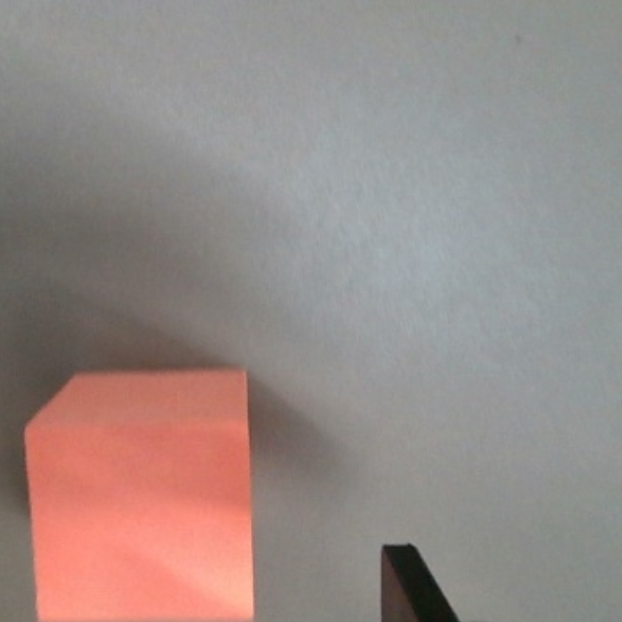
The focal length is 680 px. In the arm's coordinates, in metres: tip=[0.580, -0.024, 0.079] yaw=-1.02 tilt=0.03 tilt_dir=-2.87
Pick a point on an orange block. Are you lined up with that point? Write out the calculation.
Orange block: at (139, 455)
Spot straight below the gripper: (187, 515)
Error right in the picture: about -0.013 m
Error up in the picture: about 0.017 m
Picture right, in the arm's axes = (cos(yaw), sin(yaw)) = (cos(-1.02), sin(-1.02)) = (0.523, -0.852)
Picture up, in the arm's axes = (-sin(yaw), cos(yaw)) = (0.852, 0.523)
Move = error right * picture right + error up * picture up = -0.013 * (0.523, -0.852) + 0.017 * (0.852, 0.523) = (0.008, 0.020) m
Goal = tip + move = (0.580, -0.024) + (0.008, 0.020) = (0.588, -0.004) m
Length of the move = sqrt(0.008^2 + 0.020^2) = 0.022 m
Lined up (within 0.02 m)? 0.022 >= 0.02, so no
